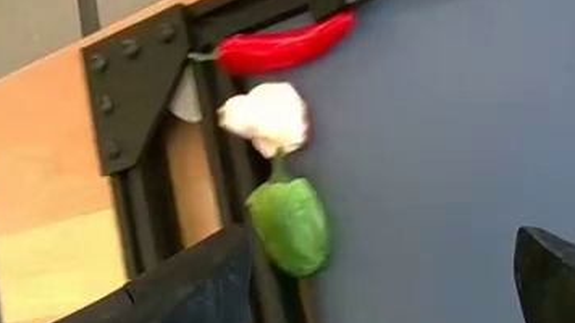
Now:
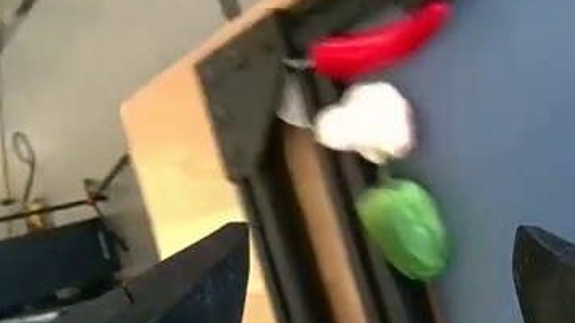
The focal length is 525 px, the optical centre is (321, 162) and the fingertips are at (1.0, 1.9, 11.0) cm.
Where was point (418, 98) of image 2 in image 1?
[317, 101]
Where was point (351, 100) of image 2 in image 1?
[253, 94]
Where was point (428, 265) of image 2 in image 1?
[312, 260]
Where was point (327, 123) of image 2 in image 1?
[233, 107]
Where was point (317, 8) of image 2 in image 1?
[220, 10]
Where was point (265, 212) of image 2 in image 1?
[139, 208]
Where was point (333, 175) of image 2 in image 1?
[219, 172]
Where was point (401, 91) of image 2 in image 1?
[300, 93]
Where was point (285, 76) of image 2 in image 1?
[184, 68]
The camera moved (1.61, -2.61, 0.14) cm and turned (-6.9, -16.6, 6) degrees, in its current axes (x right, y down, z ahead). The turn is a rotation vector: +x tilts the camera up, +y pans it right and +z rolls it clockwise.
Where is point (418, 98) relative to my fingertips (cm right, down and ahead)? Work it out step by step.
Same point in image 1: (317, 101)
Lens distortion: small
With the camera's turn undone = (317, 101) rotated by (6.9, 16.6, -6) degrees = (464, 24)
Disparity in y = 24 - 98 = -74 px
Pixels from centre = 24 - 162 = -138 px
Depth = (focal length × move down - pixels from centre × move ahead) / disparity = (525 × (-2.61) - (-138) × 0.14) / (-74) = (-1370.25 - (-19.32)) / (-74) = -1350.93 / (-74) = 18.3 cm
Right of the camera = (x - centre x) × depth / focal length = (418 - 321) × 18.3 / 525 = 3.4 cm
Down from the camera = (y - centre y) × depth / focal length = (98 - 162) × 18.3 / 525 = -2.2 cm
Offset = (right, down, depth) - fingertips = (3.4, -2.2, 18.3) - (1.0, 1.9, 11.0) = (2.4, -4.1, 7.3) cm
Between the fingers? no
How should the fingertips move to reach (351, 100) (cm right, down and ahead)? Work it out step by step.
Same point in image 1: (253, 94)
Lens distortion: small
With the camera's turn undone = (253, 94) rotated by (6.9, 16.6, -6) degrees = (396, 27)
Disparity in y = 27 - 100 = -73 px
Pixels from centre = 27 - 162 = -135 px
Depth = (focal length × move down - pixels from centre × move ahead) / disparity = (525 × (-2.61) - (-135) × 0.14) / (-73) = (-1370.25 - (-18.9)) / (-73) = -1351.35 / (-73) = 18.5 cm
Right of the camera = (x - centre x) × depth / focal length = (351 - 321) × 18.5 / 525 = 1.1 cm
Down from the camera = (y - centre y) × depth / focal length = (100 - 162) × 18.5 / 525 = -2.2 cm
Offset = (right, down, depth) - fingertips = (1.1, -2.2, 18.5) - (1.0, 1.9, 11.0) = (0.1, -4.1, 7.5) cm
Between the fingers? no
